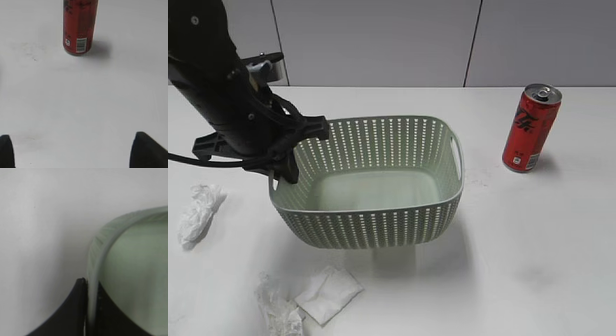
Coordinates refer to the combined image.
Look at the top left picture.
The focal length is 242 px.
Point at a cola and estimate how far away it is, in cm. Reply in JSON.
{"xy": [80, 22], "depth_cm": 39.0}
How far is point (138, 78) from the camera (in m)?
0.42
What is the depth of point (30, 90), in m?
0.40
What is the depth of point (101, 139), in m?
0.35
